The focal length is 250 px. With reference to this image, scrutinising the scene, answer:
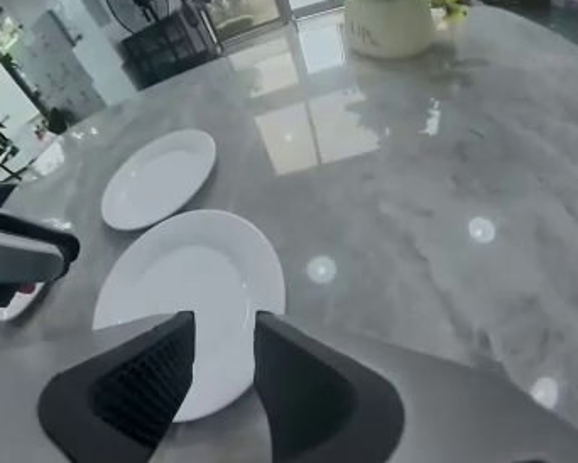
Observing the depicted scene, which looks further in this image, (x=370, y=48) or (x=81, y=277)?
(x=370, y=48)

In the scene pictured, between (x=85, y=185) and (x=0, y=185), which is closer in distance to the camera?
(x=85, y=185)

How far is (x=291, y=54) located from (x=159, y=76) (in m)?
2.804

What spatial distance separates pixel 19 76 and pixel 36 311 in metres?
4.711

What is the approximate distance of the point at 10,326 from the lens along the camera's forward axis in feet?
0.607

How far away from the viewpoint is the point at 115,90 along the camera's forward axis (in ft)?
7.418

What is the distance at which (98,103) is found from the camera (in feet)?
7.653

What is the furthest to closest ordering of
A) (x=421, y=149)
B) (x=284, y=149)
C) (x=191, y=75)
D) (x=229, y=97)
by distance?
1. (x=191, y=75)
2. (x=229, y=97)
3. (x=284, y=149)
4. (x=421, y=149)

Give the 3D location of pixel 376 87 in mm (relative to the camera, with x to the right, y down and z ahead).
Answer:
(107, -160, 264)

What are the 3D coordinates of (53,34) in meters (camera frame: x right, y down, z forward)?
(-2.560, -2.154, 1.488)

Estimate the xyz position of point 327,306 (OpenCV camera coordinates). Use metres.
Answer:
(0.024, 0.046, 0.158)

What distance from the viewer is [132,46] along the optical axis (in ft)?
6.864

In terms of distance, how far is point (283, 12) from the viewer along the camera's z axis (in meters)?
2.598

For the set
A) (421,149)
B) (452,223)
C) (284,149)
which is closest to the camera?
(452,223)

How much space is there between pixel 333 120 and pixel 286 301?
0.603 feet

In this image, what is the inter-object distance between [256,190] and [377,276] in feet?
0.397

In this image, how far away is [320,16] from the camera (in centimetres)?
266.3

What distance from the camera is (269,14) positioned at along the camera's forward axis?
2.613m

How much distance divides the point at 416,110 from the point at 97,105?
3.594 m

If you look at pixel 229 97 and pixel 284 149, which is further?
pixel 229 97

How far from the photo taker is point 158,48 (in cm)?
222.3

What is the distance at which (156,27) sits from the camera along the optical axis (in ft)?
6.591
